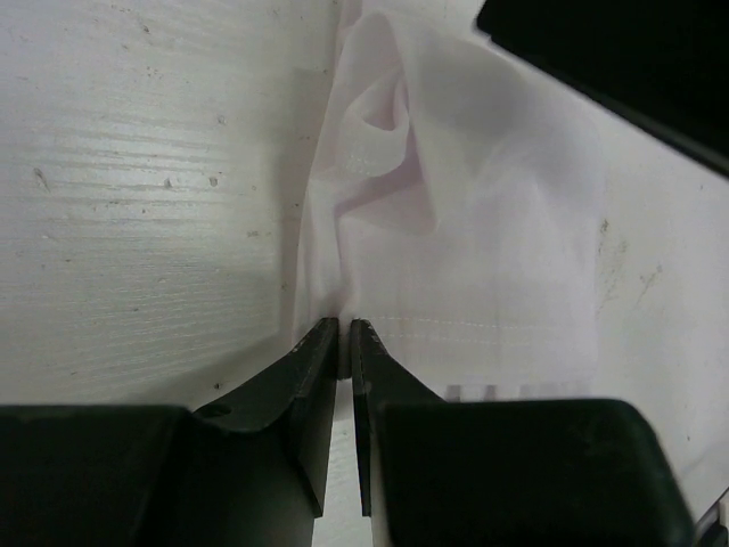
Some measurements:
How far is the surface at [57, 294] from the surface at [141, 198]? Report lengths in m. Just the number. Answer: 0.033
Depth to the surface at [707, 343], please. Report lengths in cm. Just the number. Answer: 42.0
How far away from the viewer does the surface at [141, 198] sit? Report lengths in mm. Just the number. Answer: 123
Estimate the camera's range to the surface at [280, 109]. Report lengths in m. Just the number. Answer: 0.148
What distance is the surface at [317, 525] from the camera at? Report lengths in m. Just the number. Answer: 0.159
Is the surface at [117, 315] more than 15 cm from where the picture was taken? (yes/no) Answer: No.
